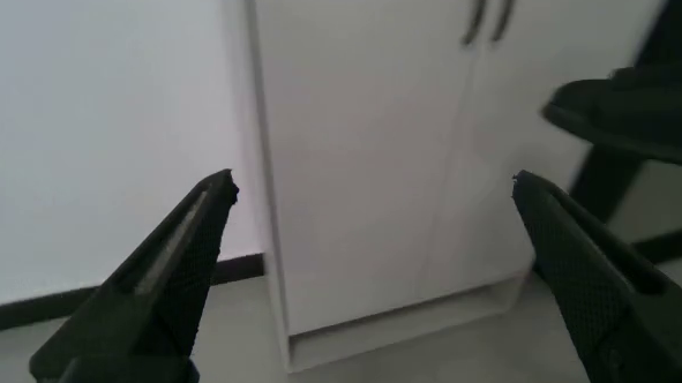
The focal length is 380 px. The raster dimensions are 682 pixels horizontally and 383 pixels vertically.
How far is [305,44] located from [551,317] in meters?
0.685

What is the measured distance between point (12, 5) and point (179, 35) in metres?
0.173

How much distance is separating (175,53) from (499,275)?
59.8 centimetres

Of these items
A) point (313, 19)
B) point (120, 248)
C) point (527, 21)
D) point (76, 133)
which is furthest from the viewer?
point (120, 248)

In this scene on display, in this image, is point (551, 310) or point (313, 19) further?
point (551, 310)

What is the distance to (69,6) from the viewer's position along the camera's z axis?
450mm

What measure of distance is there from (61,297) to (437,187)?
0.662 metres

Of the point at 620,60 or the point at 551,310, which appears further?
the point at 551,310

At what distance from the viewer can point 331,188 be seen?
16.13 inches

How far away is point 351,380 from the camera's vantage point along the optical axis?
0.610 meters

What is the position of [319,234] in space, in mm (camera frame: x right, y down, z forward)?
(-26, 50, 445)

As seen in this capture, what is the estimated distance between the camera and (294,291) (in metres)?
0.492

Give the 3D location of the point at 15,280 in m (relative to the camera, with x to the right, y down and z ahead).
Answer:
(-0.534, 0.147, 0.621)

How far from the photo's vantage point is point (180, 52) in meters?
0.507

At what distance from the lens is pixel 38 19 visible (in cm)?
44.7

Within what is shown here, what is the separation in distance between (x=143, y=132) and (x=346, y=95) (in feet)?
1.163

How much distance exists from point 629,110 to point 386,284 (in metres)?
0.393

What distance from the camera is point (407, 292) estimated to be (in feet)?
1.949

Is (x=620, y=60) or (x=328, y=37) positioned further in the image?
(x=620, y=60)

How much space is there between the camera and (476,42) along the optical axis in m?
0.362

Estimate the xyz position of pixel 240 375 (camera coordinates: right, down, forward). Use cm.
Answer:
(-16.3, 29.8, 60.9)

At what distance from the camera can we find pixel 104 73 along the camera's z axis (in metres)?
0.496

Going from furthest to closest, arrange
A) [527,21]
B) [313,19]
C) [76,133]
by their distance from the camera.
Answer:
[76,133], [527,21], [313,19]
